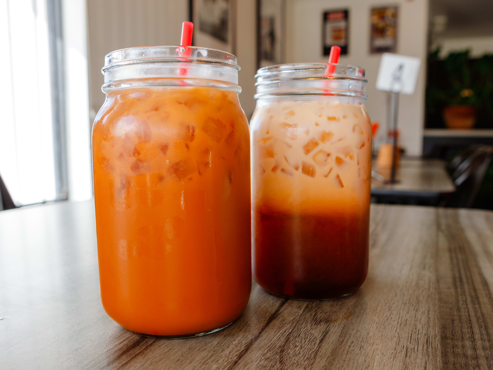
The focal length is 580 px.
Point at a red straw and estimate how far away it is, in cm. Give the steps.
Pixel: (186, 43)
Edge pixels: (182, 81), (188, 21)
Size in the image = sqrt((188 - 182)**2 + (81 - 21)**2) = 60 px
Real size ~ 3.9 cm
Distance = focal length * real size / size in the image = 580 * 3.9 / 60 = 37.7 cm
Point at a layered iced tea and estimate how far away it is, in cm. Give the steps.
Pixel: (310, 196)
Edge pixels: (310, 298), (311, 96)
Size in the image = sqrt((311 - 310)**2 + (298 - 96)**2) = 202 px
Real size ~ 14.8 cm
Distance = focal length * real size / size in the image = 580 * 14.8 / 202 = 42.5 cm
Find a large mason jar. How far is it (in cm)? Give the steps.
Pixel: (173, 192)
Edge pixels: (167, 46), (177, 336)
Size in the image = sqrt((177 - 167)**2 + (336 - 46)**2) = 290 px
Real size ~ 18.5 cm
Distance = focal length * real size / size in the image = 580 * 18.5 / 290 = 37.0 cm
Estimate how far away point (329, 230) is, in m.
0.424
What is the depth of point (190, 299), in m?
0.367
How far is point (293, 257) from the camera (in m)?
0.425
